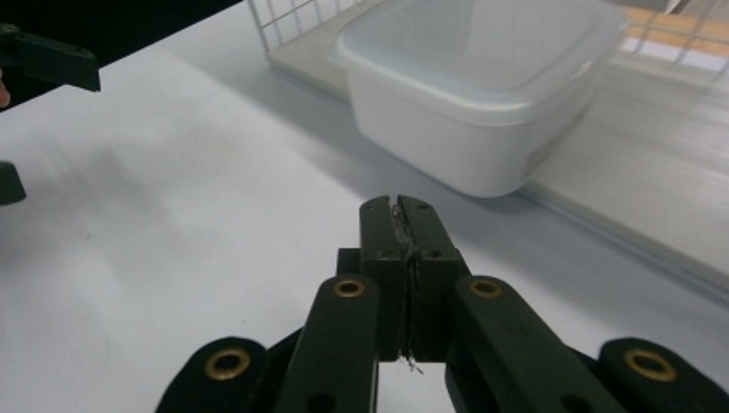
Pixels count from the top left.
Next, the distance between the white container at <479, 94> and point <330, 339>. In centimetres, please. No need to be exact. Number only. 13
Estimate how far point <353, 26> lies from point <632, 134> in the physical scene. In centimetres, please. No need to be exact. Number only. 17
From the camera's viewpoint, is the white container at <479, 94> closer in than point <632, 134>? yes
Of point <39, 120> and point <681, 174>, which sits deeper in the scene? point <39, 120>
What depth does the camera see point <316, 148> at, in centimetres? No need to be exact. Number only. 27
